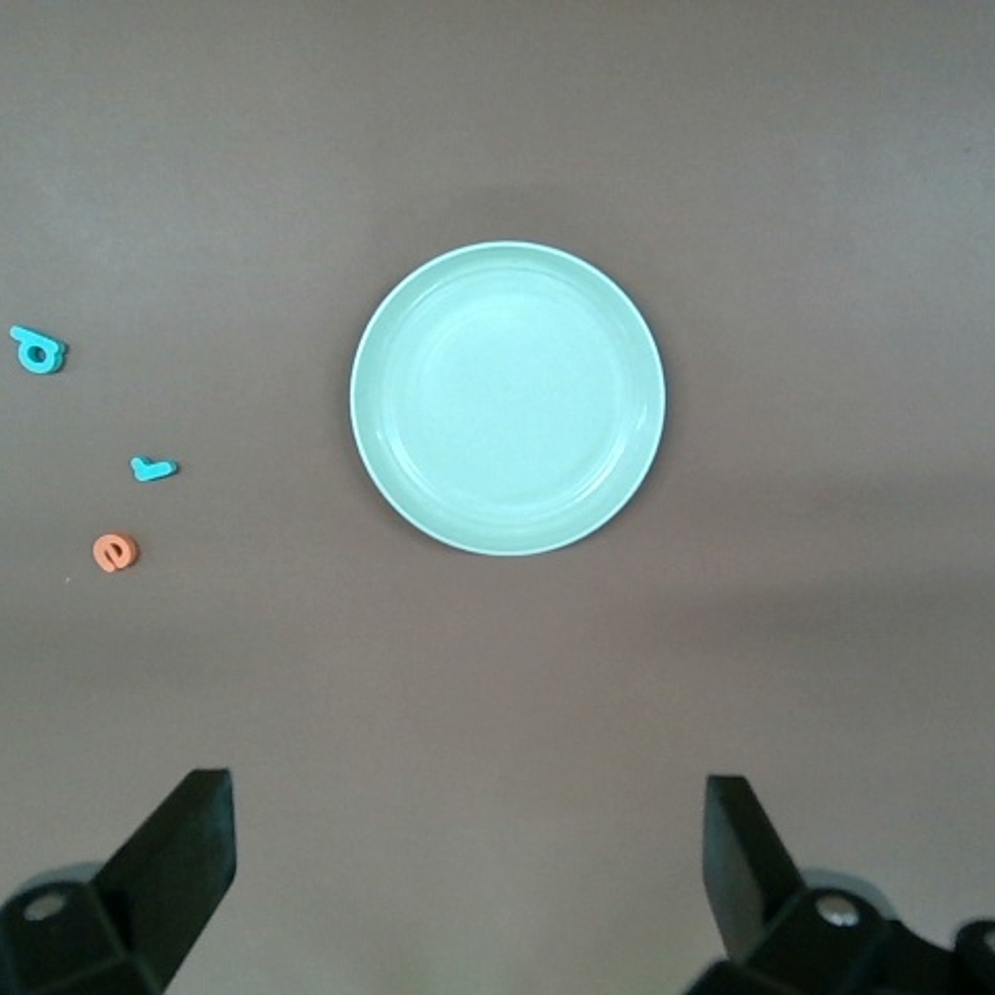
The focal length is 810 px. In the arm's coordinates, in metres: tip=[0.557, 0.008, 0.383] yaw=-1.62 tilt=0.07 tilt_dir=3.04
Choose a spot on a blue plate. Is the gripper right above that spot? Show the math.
Blue plate: at (508, 394)
Going straight down, the gripper lands at: (510, 485)
Offset right in the image: about 0.000 m
Offset up in the image: about 0.061 m
Image right, in the arm's axes = (cos(yaw), sin(yaw)) = (cos(-1.62), sin(-1.62)) = (-0.049, -0.999)
Image up, in the arm's axes = (-sin(yaw), cos(yaw)) = (0.999, -0.049)
Move = offset right * image right + offset up * image up = 0.000 * (-0.049, -0.999) + 0.061 * (0.999, -0.049) = (0.061, -0.003) m
New position = tip + move = (0.557, 0.008) + (0.061, -0.003) = (0.618, 0.005) m
Length of the move = sqrt(0.061^2 + (-0.003)^2) = 0.061 m
Lined up (within 0.02 m)? 0.061 >= 0.02, so no
